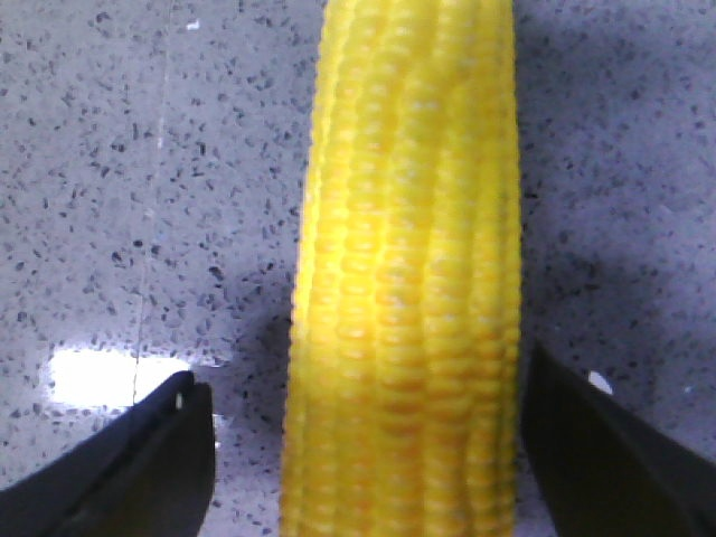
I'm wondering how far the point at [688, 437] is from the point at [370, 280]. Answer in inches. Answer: 4.1 in
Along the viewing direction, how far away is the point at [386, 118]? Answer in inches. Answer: 4.1 in
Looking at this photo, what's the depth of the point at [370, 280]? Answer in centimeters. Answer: 10.4 cm
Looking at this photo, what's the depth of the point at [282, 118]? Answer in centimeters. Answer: 14.7 cm
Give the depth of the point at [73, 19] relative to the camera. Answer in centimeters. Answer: 14.7 cm
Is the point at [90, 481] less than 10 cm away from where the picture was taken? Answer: yes
